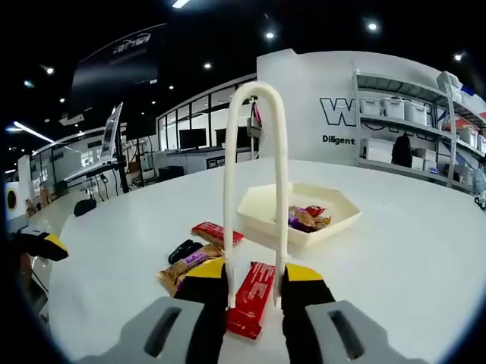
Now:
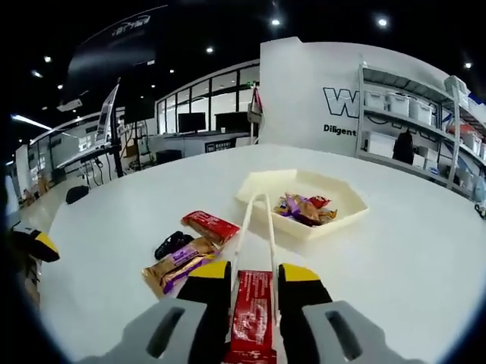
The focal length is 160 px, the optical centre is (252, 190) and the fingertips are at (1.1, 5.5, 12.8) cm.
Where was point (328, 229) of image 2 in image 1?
[325, 234]
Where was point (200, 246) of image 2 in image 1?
[210, 250]
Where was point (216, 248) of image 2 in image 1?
[223, 252]
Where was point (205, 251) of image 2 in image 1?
[214, 255]
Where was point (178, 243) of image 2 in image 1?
[189, 250]
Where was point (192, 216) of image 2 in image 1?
[201, 226]
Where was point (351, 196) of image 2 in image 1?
[346, 202]
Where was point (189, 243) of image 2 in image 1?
[199, 248]
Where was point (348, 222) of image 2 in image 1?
[343, 227]
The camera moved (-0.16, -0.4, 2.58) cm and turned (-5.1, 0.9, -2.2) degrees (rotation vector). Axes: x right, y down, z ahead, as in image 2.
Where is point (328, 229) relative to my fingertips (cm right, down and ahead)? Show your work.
Match in image 1: (325, 234)
Lens distortion: small
Without the rotation = (325, 234) rotated by (5.1, -0.9, 2.2) degrees = (319, 221)
Parallax in x = 319 − 328 = -9 px, too small to triangulate
Estimated depth ≈ 16.5 cm
Right of the camera ≈ 8.7 cm
Down from the camera ≈ 4.4 cm
Offset = (right, down, depth) − fingertips = (8.7, 4.4, 16.5) − (1.1, 5.5, 12.8) = (7.6, -1.1, 3.7) cm
Between the fingers? no
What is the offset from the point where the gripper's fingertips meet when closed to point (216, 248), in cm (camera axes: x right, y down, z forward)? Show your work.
Match in image 1: (223, 252)
Lens distortion: too large to triangulate
Estimated depth ≈ 15.5 cm
Right of the camera ≈ -3.7 cm
Down from the camera ≈ 5.9 cm
Offset = (right, down, depth) − fingertips = (-3.7, 5.9, 15.5) − (1.1, 5.5, 12.8) = (-4.8, 0.4, 2.7) cm
Between the fingers? no
